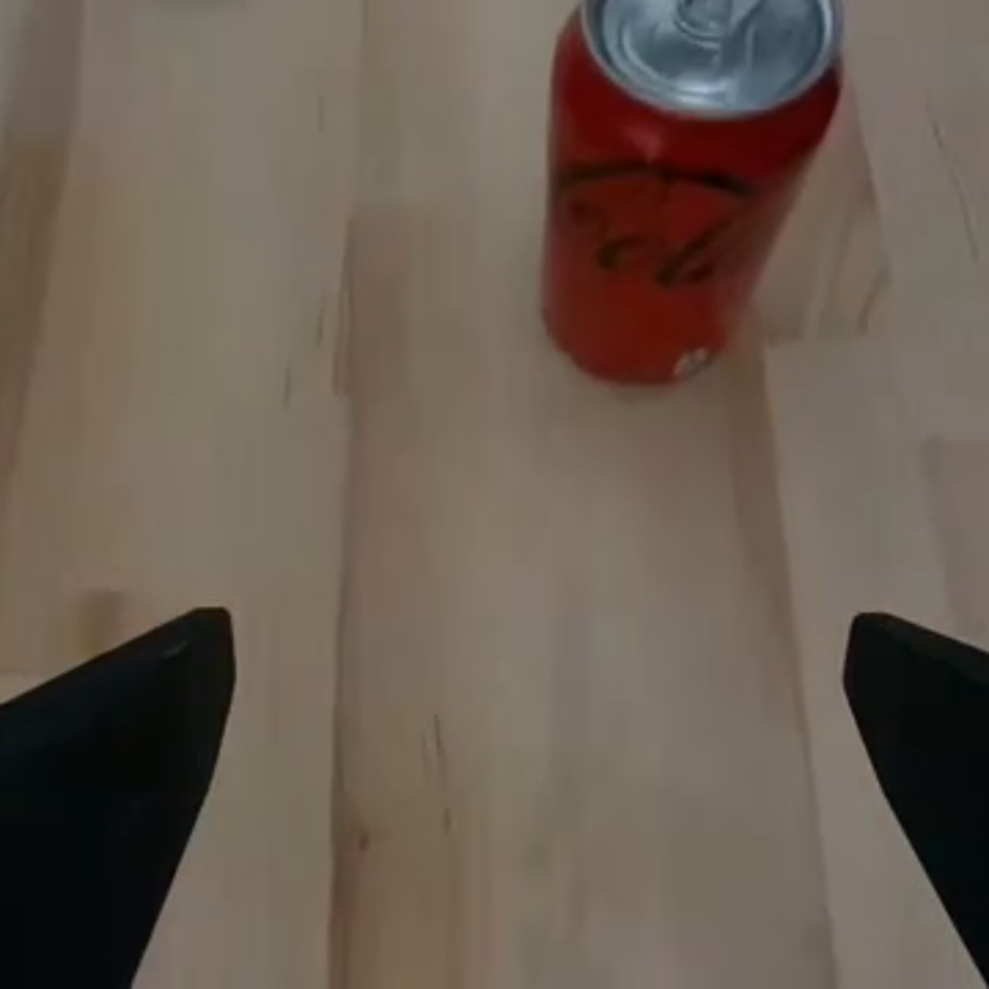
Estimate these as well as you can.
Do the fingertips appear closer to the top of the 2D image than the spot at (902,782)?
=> Yes.
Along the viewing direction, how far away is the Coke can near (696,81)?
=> Roughly 186 millimetres from the viewpoint.
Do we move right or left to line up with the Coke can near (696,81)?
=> right
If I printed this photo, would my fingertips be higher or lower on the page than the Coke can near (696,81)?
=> The fingertips are lower in the photo.
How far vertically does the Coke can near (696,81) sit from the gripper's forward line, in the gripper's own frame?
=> Nudge it 75 millimetres up.
